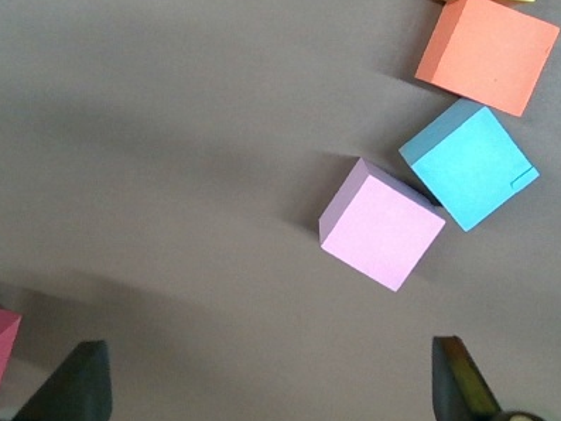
Viewed in portrait after an anticlockwise quarter-turn, does the light blue block at pixel x=464, y=156 lie toward the top or bottom? Format: JSON
Answer:
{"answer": "top"}
Compared with panning left, does panning the camera right carry less or more chance of the orange block at pixel x=489, y=50 blocking the middle of the view? Format: JSON
Answer:
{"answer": "more"}
Reading the picture downward from its upper edge, which comes last, the orange block at pixel x=489, y=50 or the light blue block at pixel x=464, y=156? Format: JSON
Answer:
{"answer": "the light blue block"}
